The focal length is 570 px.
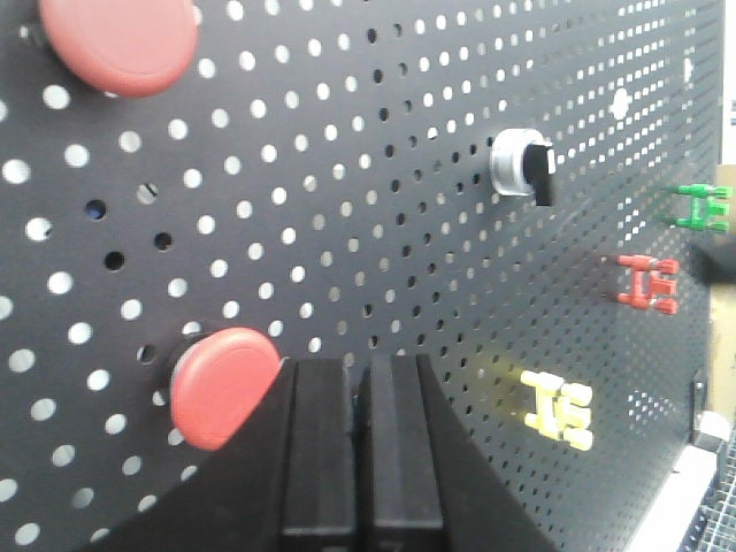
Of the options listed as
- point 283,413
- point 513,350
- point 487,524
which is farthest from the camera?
point 513,350

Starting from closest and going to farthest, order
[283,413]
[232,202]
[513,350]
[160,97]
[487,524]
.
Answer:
1. [487,524]
2. [283,413]
3. [160,97]
4. [232,202]
5. [513,350]

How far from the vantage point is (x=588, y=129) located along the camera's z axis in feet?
1.288

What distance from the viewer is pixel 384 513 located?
0.072m

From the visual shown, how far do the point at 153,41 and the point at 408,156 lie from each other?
0.435 ft

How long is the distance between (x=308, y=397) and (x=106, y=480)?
0.398ft

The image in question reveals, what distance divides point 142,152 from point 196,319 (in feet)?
0.191

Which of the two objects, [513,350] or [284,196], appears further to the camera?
[513,350]

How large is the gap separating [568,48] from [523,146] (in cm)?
9.7

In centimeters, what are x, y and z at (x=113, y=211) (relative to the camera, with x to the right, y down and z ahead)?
(-7.2, -1.2, 17.0)

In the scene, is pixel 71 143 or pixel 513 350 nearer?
pixel 71 143

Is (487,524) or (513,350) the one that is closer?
(487,524)

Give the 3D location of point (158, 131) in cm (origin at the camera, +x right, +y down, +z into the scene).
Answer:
(-6.0, -3.7, 17.5)

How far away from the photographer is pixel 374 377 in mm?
100

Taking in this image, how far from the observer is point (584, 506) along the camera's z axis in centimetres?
47.9

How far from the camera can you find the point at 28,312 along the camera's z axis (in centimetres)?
15.8

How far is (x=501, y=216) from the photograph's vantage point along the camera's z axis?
12.88 inches

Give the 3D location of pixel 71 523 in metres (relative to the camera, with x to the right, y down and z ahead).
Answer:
(-0.086, 0.084, 0.176)

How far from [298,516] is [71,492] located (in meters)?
0.138

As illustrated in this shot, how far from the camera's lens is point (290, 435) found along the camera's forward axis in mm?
85

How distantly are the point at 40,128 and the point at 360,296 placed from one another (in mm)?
141

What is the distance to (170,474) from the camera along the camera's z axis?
0.652 feet

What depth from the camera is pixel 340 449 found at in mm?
84
